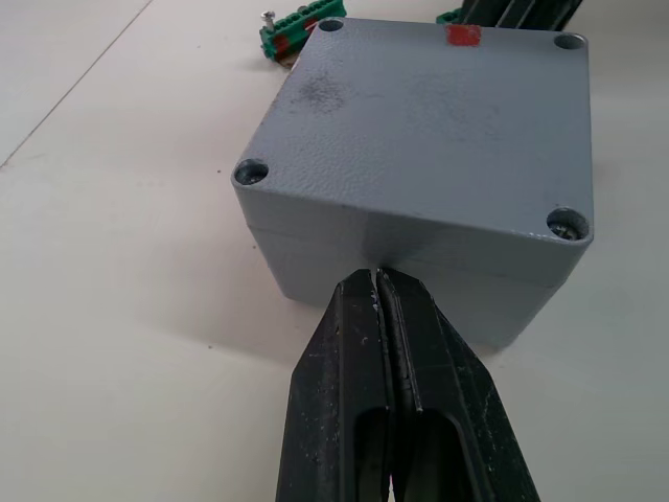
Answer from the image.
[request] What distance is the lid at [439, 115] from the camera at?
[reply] 3.8 inches
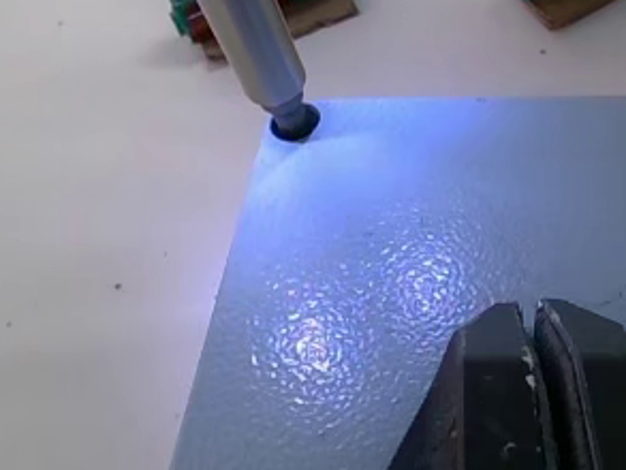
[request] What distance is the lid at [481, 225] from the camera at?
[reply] 4.5 inches
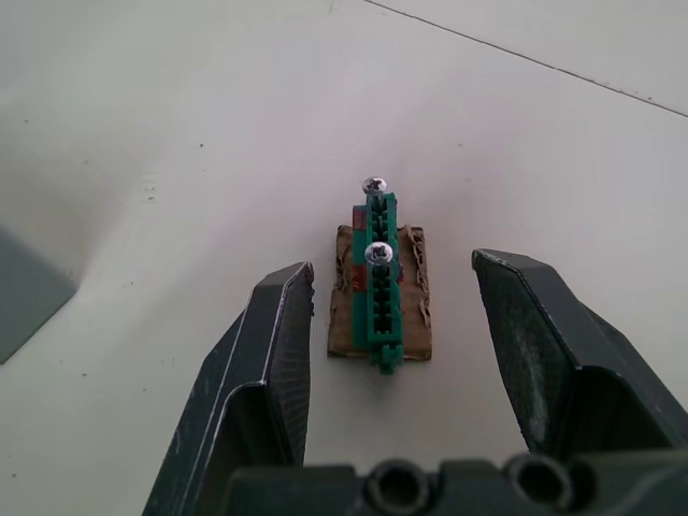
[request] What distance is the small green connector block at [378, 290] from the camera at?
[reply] 3.9 inches
